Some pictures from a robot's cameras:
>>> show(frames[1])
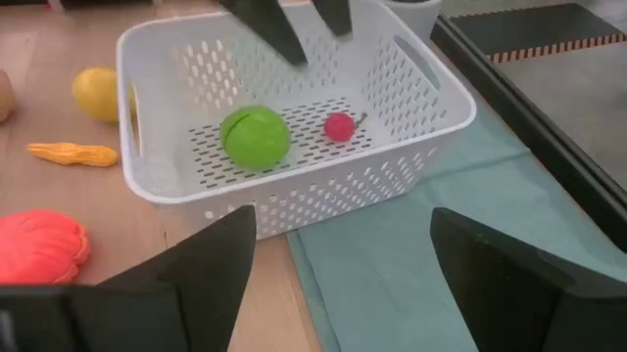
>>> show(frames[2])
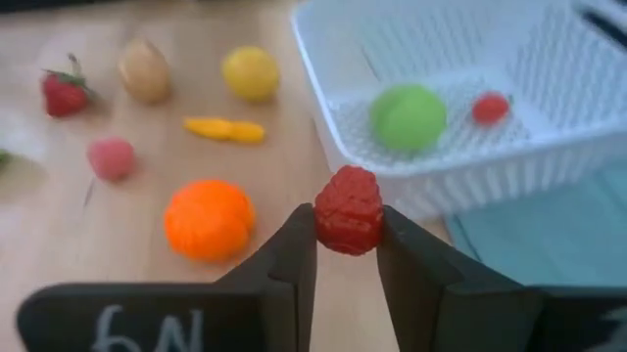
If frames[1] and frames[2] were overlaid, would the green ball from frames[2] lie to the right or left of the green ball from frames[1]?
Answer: right
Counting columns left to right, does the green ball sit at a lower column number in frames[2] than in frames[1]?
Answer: no
